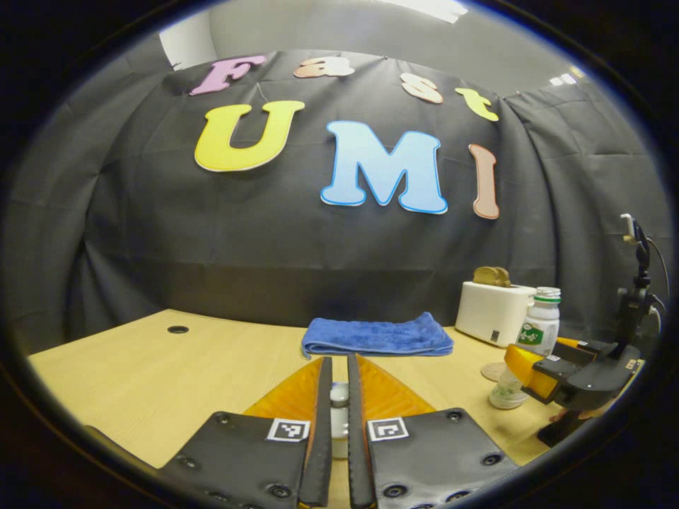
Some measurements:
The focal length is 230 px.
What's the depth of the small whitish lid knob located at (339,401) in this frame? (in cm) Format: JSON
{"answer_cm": 7.3}
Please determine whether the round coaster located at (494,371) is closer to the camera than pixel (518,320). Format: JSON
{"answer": true}
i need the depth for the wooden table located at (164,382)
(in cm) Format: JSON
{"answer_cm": 21.3}
